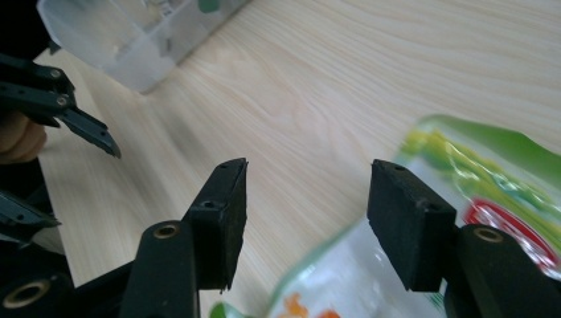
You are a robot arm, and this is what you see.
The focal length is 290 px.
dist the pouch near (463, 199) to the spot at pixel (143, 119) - 307 millimetres
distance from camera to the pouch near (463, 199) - 148 millimetres
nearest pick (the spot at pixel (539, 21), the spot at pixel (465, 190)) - The spot at pixel (465, 190)
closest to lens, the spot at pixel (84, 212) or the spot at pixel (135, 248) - The spot at pixel (135, 248)
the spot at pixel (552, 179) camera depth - 144 millimetres
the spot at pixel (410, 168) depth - 161 millimetres
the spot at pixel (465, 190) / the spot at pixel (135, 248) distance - 250 millimetres
